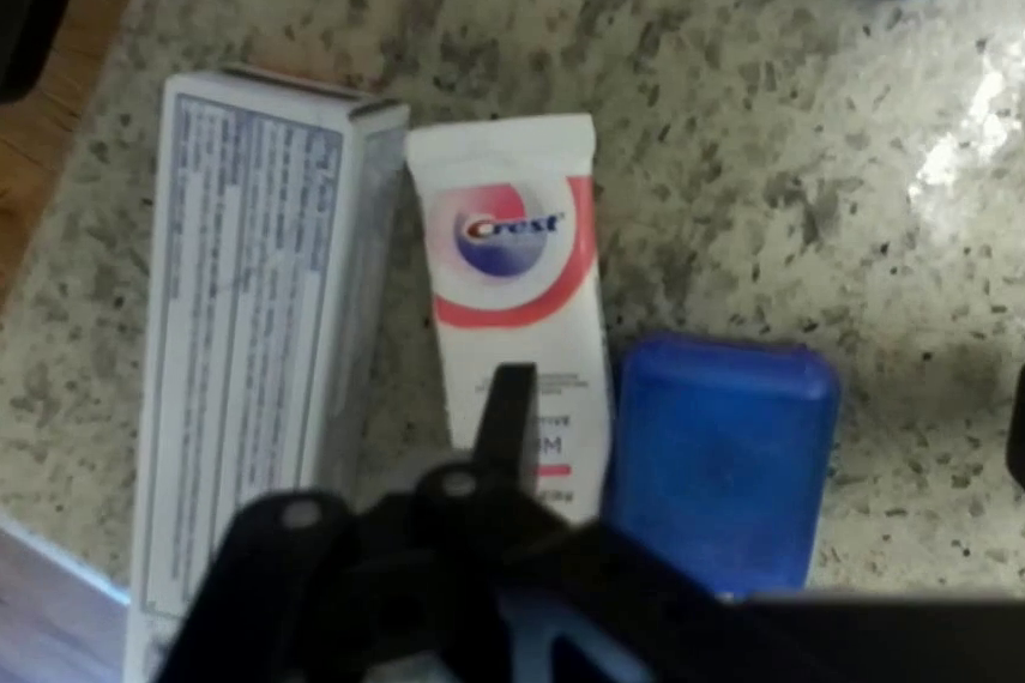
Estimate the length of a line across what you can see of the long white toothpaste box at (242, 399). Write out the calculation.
Actual size ≈ 4.0 cm
Endpoints: (143, 390), (361, 410)
Size in pixels = sqrt((361 - 143)^2 + (410 - 390)^2) = 219 px
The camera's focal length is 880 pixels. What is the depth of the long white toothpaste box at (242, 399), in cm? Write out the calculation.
Distance = focal length * actual size / size in pixels = 880 * 4.0 / 219 = 16.1 cm
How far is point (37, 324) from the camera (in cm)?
19.2
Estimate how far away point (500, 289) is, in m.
0.173
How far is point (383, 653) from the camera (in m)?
0.115
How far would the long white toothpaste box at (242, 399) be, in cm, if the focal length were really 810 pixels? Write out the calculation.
Distance = focal length * actual size / size in pixels = 810 * 4.0 / 219 = 14.8 cm
